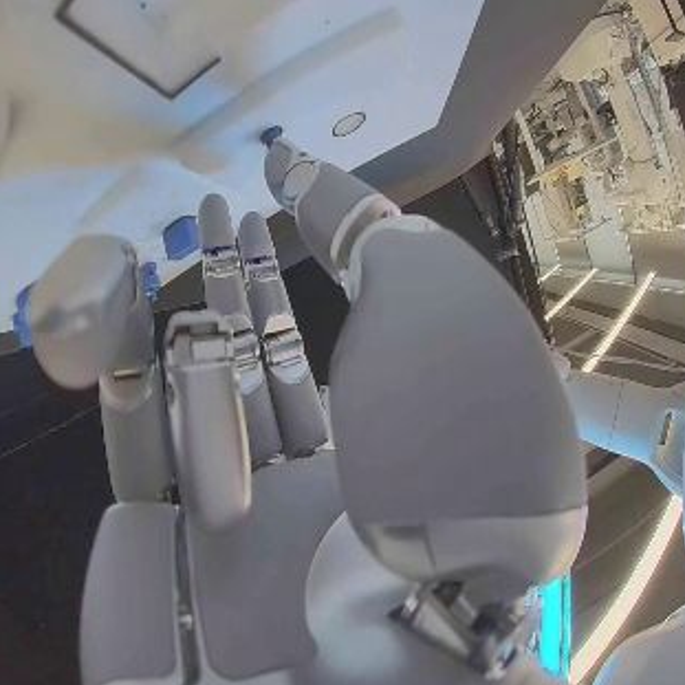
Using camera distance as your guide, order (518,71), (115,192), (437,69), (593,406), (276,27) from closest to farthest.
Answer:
(276,27) → (115,192) → (437,69) → (518,71) → (593,406)

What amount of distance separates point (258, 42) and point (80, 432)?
860 mm

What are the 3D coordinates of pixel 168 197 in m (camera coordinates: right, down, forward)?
(-0.096, -0.061, 0.138)

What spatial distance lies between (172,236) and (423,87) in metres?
0.182

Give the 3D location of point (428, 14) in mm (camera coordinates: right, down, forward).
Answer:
(40, -115, 96)

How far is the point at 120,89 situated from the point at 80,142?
0.027 metres

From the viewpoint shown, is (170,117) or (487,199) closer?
(170,117)

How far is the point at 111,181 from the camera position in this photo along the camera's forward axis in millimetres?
102

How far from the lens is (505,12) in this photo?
0.357ft

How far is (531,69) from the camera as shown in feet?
0.641

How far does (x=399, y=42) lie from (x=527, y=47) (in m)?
0.141

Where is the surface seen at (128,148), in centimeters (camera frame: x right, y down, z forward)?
(-8.8, -6.0, 9.1)

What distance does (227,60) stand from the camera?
3.06 inches

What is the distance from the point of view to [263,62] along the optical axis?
3.40 inches

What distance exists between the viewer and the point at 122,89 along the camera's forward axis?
65mm

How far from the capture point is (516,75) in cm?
20.1

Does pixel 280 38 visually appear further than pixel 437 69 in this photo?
No

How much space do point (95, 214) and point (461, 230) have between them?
728 mm

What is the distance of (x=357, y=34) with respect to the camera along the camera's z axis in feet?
0.305

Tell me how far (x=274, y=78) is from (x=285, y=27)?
0.022m

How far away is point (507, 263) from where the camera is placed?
2.235ft

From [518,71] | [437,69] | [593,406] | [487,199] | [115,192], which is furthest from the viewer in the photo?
[487,199]

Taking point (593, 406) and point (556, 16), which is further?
point (593, 406)
